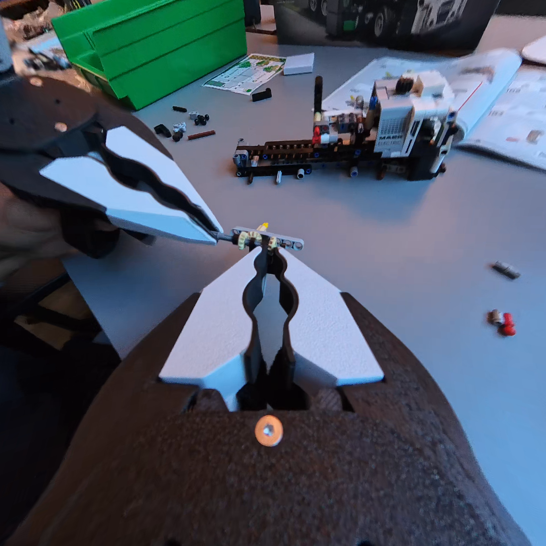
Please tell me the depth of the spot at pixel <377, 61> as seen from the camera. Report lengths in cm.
about 37.5 centimeters

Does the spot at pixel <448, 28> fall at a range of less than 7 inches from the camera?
no

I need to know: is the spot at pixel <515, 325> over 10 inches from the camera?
no

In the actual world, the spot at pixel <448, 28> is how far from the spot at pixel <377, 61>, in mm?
about 99 millimeters

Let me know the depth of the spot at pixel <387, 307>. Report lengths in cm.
about 17.0 centimeters

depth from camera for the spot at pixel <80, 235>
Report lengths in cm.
about 15.4 centimeters

